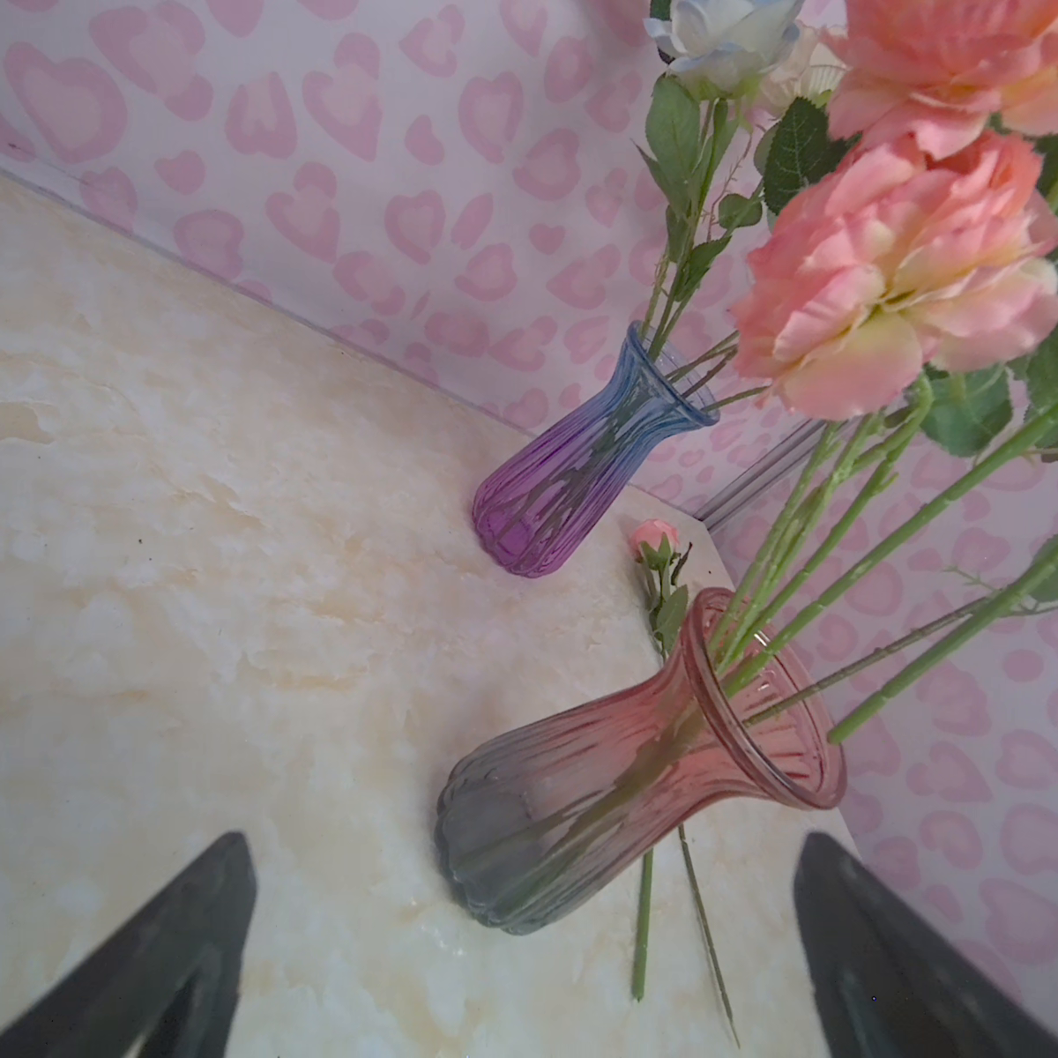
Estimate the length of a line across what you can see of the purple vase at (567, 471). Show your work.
Real span ≈ 21.4 cm
Edges: (484, 549), (667, 379)
Span in the image = √((667 - 484)² + (549 - 379)²) = 250 px
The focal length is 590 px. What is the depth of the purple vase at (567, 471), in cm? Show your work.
Distance from the camera = focal length · real span / span in the image = 590 · 21.4 / 250 = 50.5 cm
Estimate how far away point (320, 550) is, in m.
0.429
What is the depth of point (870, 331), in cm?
14.7
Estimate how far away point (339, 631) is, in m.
0.399
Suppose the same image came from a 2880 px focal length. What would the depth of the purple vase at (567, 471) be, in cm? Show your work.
Distance from the camera = focal length · real span / span in the image = 2880 · 21.4 / 250 = 246.5 cm
